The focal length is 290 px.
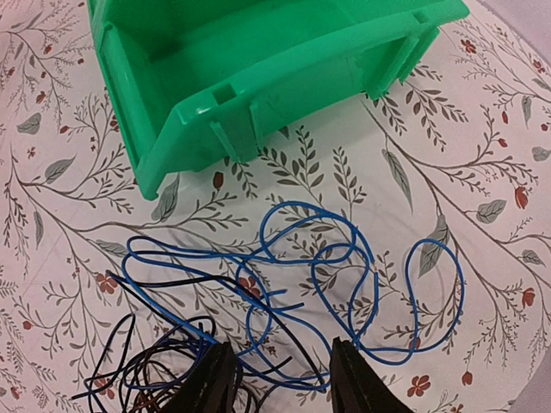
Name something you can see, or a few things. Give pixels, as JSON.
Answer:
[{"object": "blue cable", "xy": [344, 258]}]

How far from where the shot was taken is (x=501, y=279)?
155 millimetres

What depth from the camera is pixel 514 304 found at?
0.500 feet

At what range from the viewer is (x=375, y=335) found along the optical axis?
0.15m

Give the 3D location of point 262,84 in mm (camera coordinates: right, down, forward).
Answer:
(-5, -40, 92)

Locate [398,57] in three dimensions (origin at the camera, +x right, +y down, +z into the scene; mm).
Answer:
(56, -68, 116)

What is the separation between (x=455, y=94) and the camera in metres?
0.17

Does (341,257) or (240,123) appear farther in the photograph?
(341,257)

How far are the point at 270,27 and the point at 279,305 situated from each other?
180 millimetres

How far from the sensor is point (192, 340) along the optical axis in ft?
0.50

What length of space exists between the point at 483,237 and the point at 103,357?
261 mm

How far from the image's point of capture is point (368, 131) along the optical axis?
17.0cm

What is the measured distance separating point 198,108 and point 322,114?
0.10 metres

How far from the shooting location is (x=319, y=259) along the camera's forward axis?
0.16 meters

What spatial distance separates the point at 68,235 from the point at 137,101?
0.11m

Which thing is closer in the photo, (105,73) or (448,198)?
(105,73)

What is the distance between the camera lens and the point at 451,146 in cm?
16.8
